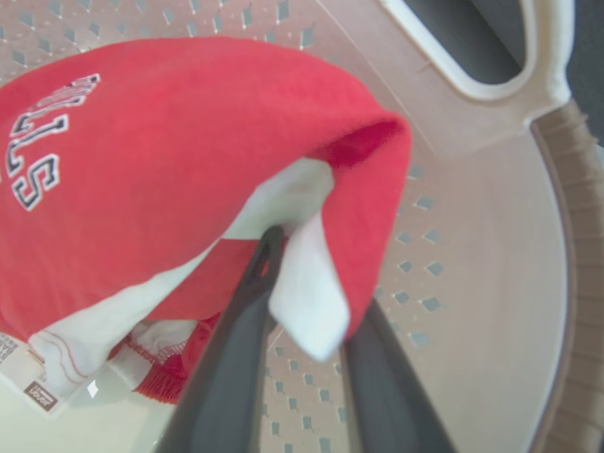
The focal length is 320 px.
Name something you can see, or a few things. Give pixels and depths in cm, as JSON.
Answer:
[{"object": "small sticker", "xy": [8, 366], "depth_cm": 16.1}]

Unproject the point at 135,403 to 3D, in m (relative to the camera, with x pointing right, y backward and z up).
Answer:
(-0.090, -0.174, -0.096)

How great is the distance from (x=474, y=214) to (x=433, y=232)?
1.6cm

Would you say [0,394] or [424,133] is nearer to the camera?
[424,133]

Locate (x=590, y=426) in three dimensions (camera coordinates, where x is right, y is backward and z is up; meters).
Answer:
(0.061, -0.063, -0.042)

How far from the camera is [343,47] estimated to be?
0.102 metres

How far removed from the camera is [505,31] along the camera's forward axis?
0.721ft

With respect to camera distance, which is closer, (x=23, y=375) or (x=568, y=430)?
(x=568, y=430)

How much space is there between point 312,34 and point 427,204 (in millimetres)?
73

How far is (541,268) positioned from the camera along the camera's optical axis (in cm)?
8.2

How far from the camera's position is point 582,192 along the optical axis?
0.242 feet

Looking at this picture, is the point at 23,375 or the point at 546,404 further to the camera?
the point at 23,375

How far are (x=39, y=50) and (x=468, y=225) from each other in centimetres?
20.7

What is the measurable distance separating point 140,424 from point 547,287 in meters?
0.200

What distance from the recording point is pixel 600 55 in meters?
0.176

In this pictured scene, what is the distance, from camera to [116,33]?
0.495ft

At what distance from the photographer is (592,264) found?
0.073 metres

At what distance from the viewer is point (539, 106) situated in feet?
0.246
